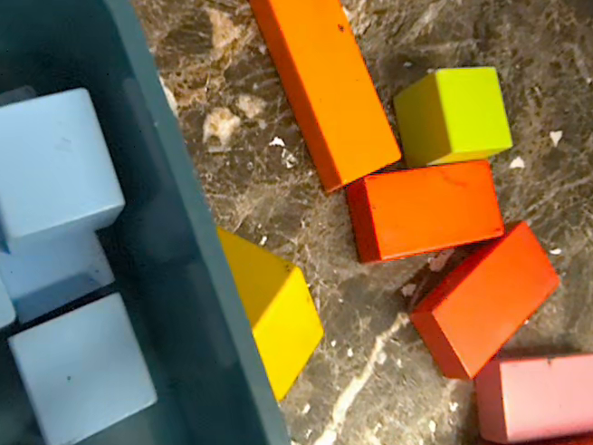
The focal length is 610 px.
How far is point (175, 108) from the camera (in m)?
0.217
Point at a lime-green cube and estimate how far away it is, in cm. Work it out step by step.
Pixel: (449, 110)
Opposite edges: (398, 127), (503, 105)
Size in the image = √((503 - 398)² + (127 - 105)²) = 107 px
True size ≈ 4.0 cm
Depth = focal length × true size / size in the image = 610 × 4.0 / 107 = 22.8 cm
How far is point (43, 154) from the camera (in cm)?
15.0
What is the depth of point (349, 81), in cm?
22.8
